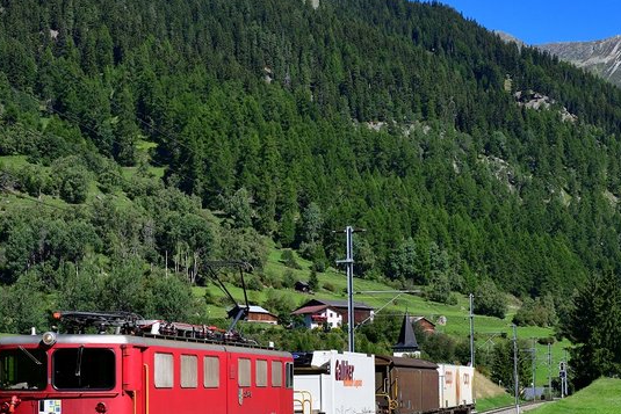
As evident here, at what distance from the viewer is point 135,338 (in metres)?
21.8

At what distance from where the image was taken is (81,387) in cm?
2106

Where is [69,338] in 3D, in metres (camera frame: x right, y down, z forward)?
(-5.39, 2.94, 21.37)

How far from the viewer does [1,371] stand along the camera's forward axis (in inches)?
869

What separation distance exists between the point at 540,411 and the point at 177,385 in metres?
45.8

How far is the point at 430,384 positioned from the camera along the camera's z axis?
2307 inches

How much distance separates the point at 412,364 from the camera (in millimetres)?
53566

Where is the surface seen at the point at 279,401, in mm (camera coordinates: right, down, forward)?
(-1074, 6674, 32713)

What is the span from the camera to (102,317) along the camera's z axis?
897 inches

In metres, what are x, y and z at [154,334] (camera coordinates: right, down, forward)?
(-3.83, 3.16, 23.62)

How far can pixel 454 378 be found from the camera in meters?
67.5

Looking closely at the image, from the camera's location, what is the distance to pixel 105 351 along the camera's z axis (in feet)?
69.5

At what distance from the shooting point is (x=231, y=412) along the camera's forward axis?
90.9 ft
